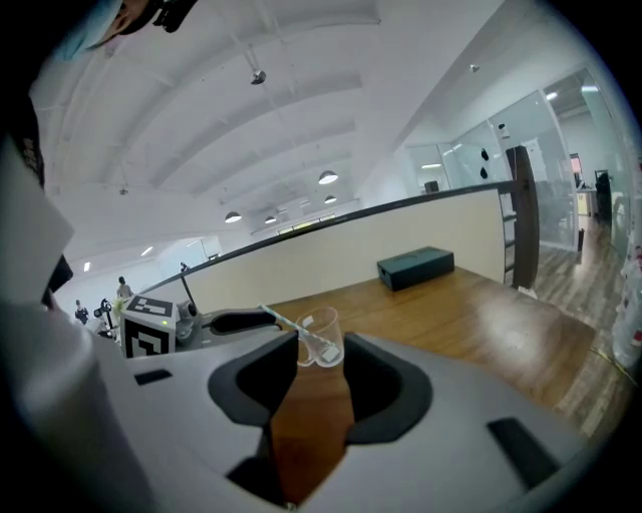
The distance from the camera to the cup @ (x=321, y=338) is twenty-three centimetres.
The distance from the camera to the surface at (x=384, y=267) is fifty centimetres.
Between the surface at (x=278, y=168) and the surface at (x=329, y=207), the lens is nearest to the surface at (x=278, y=168).
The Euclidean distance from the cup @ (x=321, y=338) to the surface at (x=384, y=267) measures thirty-six centimetres.
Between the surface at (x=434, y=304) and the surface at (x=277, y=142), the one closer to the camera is the surface at (x=434, y=304).
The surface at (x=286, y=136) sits two hundred eighty-nine centimetres from the camera.
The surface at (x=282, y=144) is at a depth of three hundred eight centimetres.
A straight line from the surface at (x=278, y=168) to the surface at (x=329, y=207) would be two hundred sixty-nine centimetres long.
